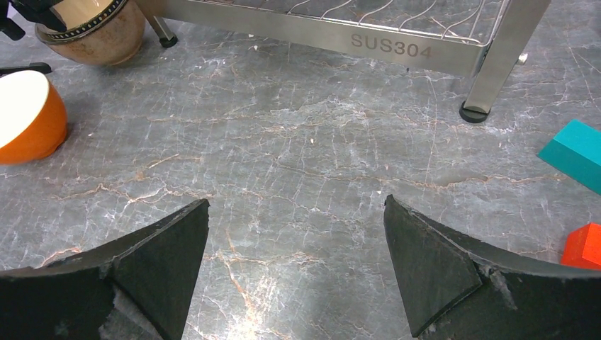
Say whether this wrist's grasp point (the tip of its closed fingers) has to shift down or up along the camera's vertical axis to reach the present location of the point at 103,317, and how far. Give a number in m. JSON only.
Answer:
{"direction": "down", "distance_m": 0.016}

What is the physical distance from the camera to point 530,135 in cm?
24.8

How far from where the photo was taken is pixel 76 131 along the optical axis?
1.203ft

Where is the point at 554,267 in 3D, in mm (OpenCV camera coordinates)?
(58, 22, 69)

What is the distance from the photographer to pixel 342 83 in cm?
31.4

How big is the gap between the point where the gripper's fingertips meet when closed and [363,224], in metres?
0.11

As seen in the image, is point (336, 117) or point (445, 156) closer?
point (445, 156)

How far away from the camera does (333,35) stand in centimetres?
25.5

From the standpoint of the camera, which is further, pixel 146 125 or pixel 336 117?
pixel 146 125

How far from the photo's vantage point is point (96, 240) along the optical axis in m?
0.29

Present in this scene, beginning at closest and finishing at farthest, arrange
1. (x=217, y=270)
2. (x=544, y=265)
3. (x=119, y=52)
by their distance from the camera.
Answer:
(x=544, y=265) → (x=217, y=270) → (x=119, y=52)

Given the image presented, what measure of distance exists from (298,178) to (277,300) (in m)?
0.10

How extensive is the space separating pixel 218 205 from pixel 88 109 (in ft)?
0.80

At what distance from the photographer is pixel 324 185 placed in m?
0.27

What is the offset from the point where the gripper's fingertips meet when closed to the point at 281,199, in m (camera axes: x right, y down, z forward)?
(-0.014, 0.008, 0.118)

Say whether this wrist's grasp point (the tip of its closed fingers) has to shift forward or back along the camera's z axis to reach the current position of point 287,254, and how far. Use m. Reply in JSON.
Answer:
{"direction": "forward", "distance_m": 0.094}

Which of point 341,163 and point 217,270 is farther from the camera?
point 341,163

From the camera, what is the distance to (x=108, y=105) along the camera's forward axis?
37.7 centimetres

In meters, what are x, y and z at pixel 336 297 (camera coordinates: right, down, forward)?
(0.028, 0.092, 0.222)

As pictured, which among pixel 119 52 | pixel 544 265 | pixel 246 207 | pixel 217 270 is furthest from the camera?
pixel 119 52

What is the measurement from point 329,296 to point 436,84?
0.707 feet

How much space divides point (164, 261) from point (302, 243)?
15.7 centimetres

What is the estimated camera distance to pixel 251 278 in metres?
0.24

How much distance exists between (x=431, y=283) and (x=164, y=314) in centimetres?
8.6

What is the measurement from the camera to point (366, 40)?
0.24 metres

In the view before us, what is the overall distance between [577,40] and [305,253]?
315 millimetres

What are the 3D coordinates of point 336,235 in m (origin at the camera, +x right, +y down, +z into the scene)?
(0.030, 0.051, 0.243)
